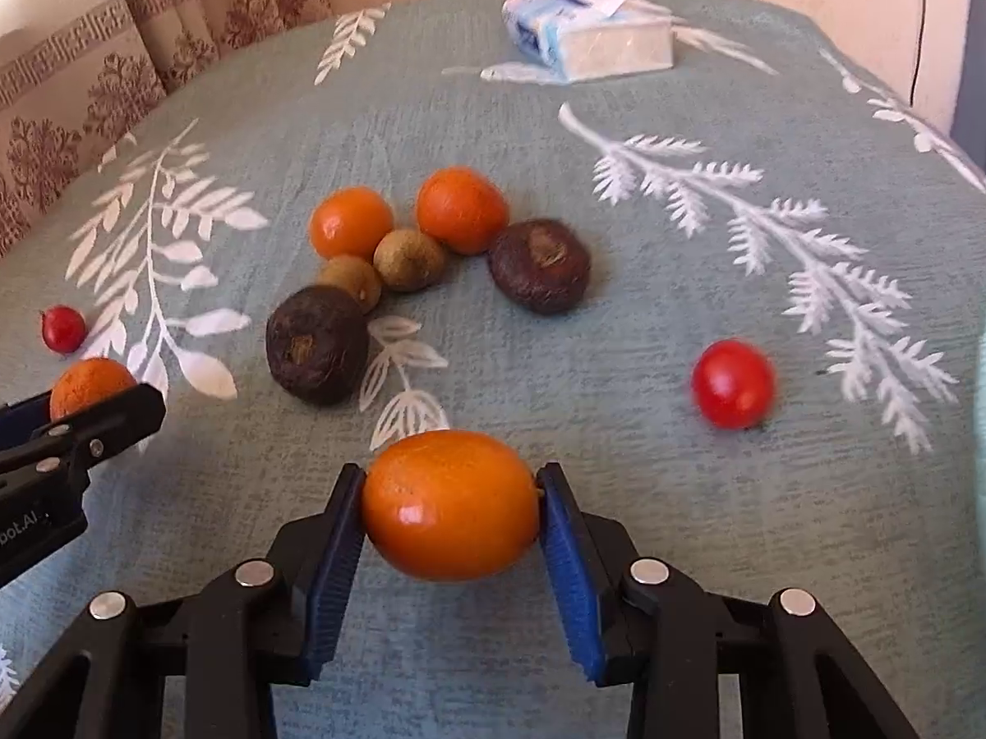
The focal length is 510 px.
Is the 9 cm opening of the gripper too small for the orange at (x=450, y=504)?
No.
With the tissue box at (x=559, y=30) as the fixed target, is the tomato at (x=733, y=382) moved down or up in the image?
Up.
Which horizontal direction does the orange at (x=450, y=504) take toward the tomato at (x=733, y=382) in this image, right or left?
Right.
How does the orange at (x=450, y=504) compare with the tissue box at (x=559, y=30) in distance from the camera? Answer closer or farther.
Closer.
